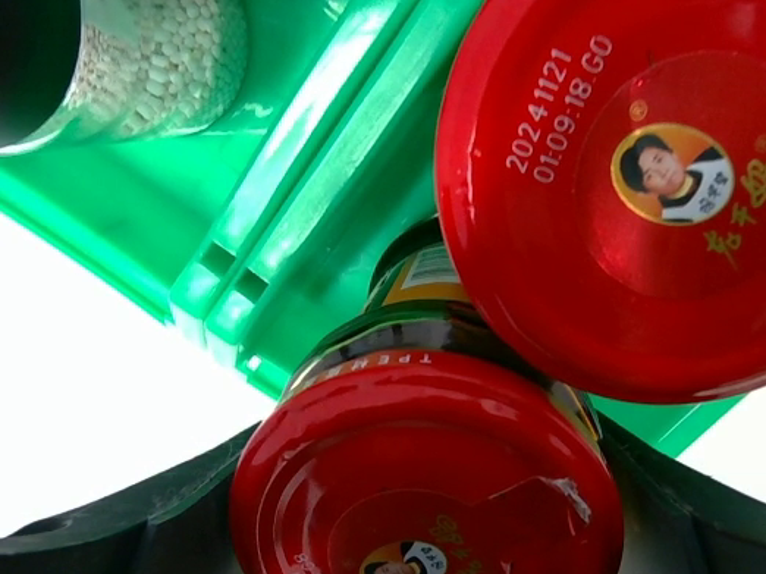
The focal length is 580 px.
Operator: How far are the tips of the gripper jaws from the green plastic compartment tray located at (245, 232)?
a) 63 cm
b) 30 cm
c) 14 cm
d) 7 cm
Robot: d)
